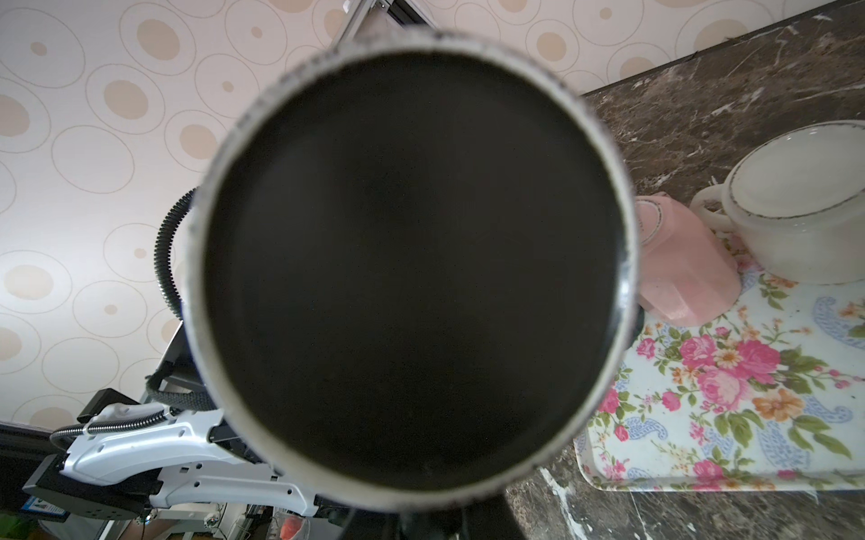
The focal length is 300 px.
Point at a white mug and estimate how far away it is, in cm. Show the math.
Pixel: (791, 195)
Edges: (777, 137), (777, 275)
Span in pixels = 275 - 137 = 138 px
Real span ≈ 10.1 cm
Depth = focal length · real span / span in pixels = 300 · 10.1 / 138 = 22.0 cm
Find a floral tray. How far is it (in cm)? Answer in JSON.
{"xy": [734, 403], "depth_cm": 24.1}
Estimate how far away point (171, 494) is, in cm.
34.5
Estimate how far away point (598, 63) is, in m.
0.541
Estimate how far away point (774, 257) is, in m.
0.227
